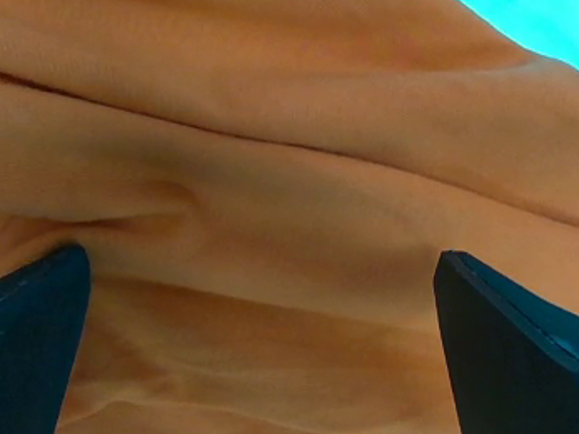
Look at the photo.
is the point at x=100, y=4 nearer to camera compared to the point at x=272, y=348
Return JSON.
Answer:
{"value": true}
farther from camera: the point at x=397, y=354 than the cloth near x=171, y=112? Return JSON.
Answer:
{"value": true}
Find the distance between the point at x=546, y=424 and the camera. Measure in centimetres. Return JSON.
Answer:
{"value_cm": 8.8}
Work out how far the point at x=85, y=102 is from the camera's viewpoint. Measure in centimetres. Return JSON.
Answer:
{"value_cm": 13.5}
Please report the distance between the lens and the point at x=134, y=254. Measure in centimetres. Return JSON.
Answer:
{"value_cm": 14.7}
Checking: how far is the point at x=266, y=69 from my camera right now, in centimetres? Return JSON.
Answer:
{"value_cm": 14.3}
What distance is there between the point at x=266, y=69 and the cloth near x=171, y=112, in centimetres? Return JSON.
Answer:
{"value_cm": 2.3}
